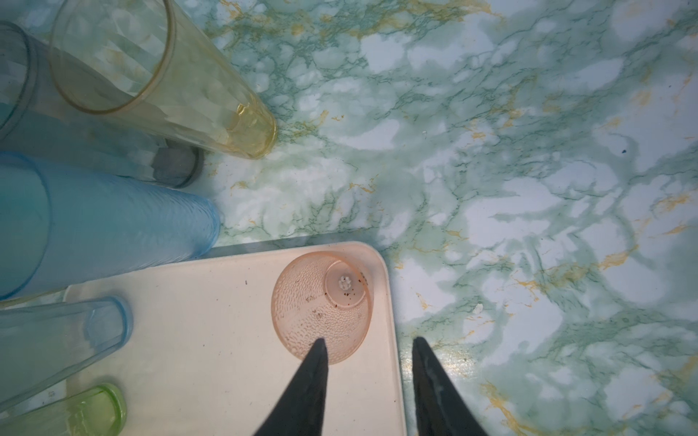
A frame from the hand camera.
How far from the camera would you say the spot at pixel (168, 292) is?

Roughly 277 mm.

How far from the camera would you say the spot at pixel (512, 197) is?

Roughly 236 mm.

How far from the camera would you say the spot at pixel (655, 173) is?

Roughly 221 mm.

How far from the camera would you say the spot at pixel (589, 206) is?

Roughly 227 mm.

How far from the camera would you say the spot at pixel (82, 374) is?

Roughly 285 mm.

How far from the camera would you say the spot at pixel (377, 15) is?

Roughly 266 mm.

